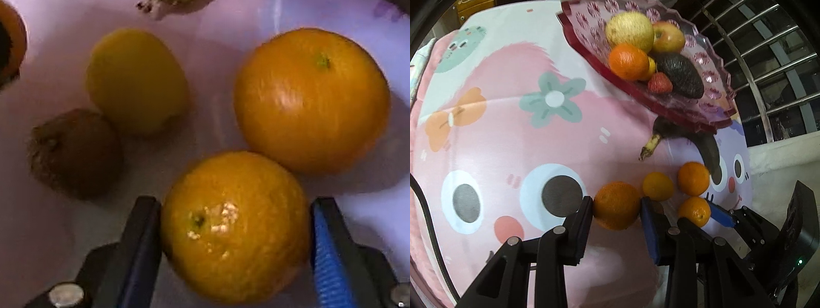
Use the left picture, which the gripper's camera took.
Looking through the camera, the yellow fruit at pixel column 136, row 81 is about 13.8 centimetres away.
Between the small orange at pixel column 234, row 225 and the brown fruit at pixel column 78, row 151, the greater distance from the camera belongs to the brown fruit.
The real-world width of the small orange at pixel column 234, row 225 is close to 3.7 centimetres.
